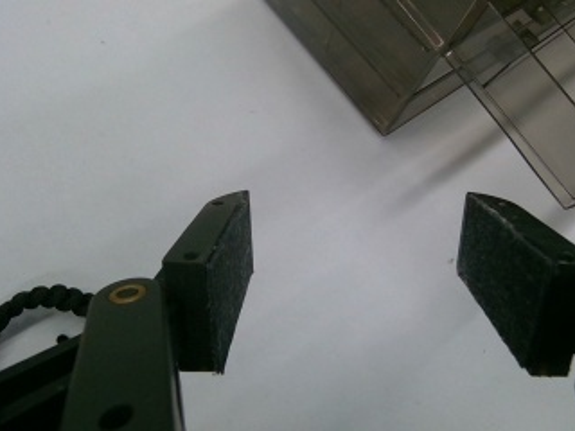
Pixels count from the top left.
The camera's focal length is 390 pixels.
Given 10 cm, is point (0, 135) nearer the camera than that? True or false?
false

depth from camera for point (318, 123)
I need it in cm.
23.1 cm

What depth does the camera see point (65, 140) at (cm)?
20.8 cm

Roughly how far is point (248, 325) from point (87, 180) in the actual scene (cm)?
10.9 cm

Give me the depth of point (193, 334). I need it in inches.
3.0 in

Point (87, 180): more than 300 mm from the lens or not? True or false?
false

